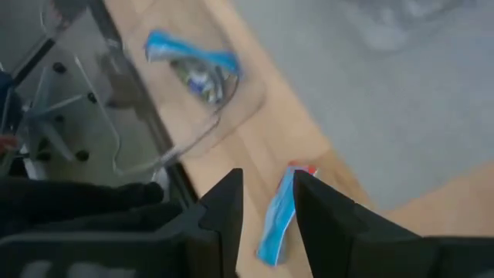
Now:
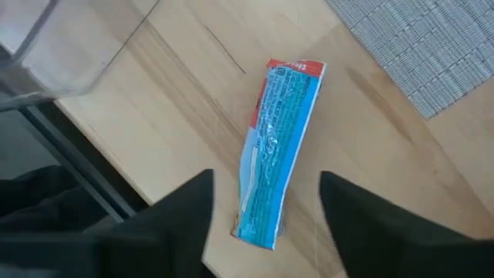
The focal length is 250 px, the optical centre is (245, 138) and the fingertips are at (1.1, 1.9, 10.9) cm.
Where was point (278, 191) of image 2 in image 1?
[280, 231]
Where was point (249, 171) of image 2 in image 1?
[269, 220]
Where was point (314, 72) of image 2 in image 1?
[311, 170]
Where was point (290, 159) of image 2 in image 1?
[290, 214]
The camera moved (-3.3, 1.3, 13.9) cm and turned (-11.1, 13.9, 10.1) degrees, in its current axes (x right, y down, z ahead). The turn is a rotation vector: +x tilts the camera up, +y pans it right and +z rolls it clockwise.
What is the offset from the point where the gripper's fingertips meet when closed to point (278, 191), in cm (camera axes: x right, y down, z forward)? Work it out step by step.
Match in image 1: (280, 231)
Lens distortion: small
Without the rotation = (280, 231) rotated by (11.1, -13.9, -10.1) degrees = (230, 176)
Disparity in x = 230 − 278 = -48 px
Pixels from centre = 230 − 245 = -15 px
Depth = (focal length × move right − pixels from centre × move ahead) ÷ disparity = (250 × (-3.3) − (-15) × 13.9) ÷ (-48) = (-825 − (-208.5)) ÷ (-48) = -616.5 ÷ (-48) = 12.8 cm
Right of the camera = (x − centre x) × depth ÷ focal length = (278 − 245) × 12.8 ÷ 250 = 1.7 cm
Down from the camera = (y − centre y) × depth ÷ focal length = (191 − 138) × 12.8 ÷ 250 = 2.7 cm
From the fingertips = (right, down, depth) − fingertips = (1.7, 2.7, 12.8) − (1.1, 1.9, 10.9) = (0.6, 0.8, 1.9) cm
Between the fingers? no
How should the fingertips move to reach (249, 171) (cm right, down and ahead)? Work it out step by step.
Match in image 1: (269, 220)
Lens distortion: small
Without the rotation = (269, 220) rotated by (11.1, -13.9, -10.1) degrees = (218, 169)
Disparity in x = 218 − 249 = -31 px
Pixels from centre = 218 − 245 = -27 px
Depth = (focal length × move right − pixels from centre × move ahead) ÷ disparity = (250 × (-3.3) − (-27) × 13.9) ÷ (-31) = (-825 − (-375.3)) ÷ (-31) = -449.7 ÷ (-31) = 14.5 cm
Right of the camera = (x − centre x) × depth ÷ focal length = (249 − 245) × 14.5 ÷ 250 = 0.2 cm
Down from the camera = (y − centre y) × depth ÷ focal length = (171 − 138) × 14.5 ÷ 250 = 1.9 cm
From the fingertips = (right, down, depth) − fingertips = (0.2, 1.9, 14.5) − (1.1, 1.9, 10.9) = (-0.9, 0.0, 3.6) cm
Between the fingers? no
